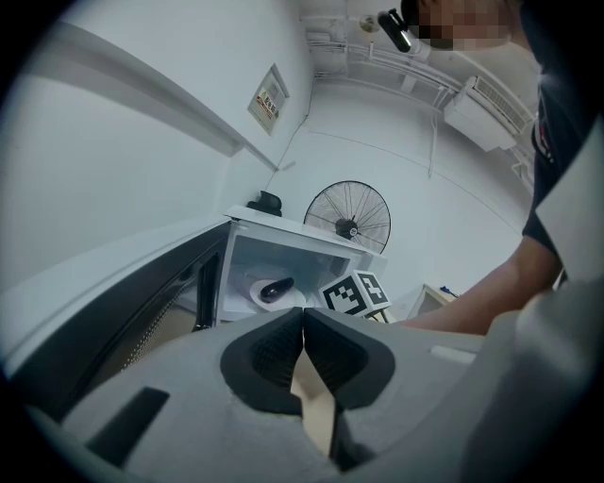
Query: Tell me the distance from the viewpoint to the glossy dark purple eggplant @ (276, 287). In metres, please. Number only.
Result: 0.367
Query: The point at (422, 175) farther than the point at (261, 238) by? In metres, please. Number only.
Result: 1.103
Query: The glossy dark purple eggplant @ (276, 287) from the round white plate @ (257, 298), distance? In metres, please. Number only.
Result: 0.060
Query: How far is the round white plate @ (257, 298) from me, looking through this camera? In metres, please. Number only.
Result: 0.350
Query: Along the viewing direction, how far away is the point at (387, 169)? In metres, please. Number only.
Result: 1.463
Query: Distance from camera: which is greater, the point at (369, 283) or the point at (288, 167)?
Result: point at (288, 167)
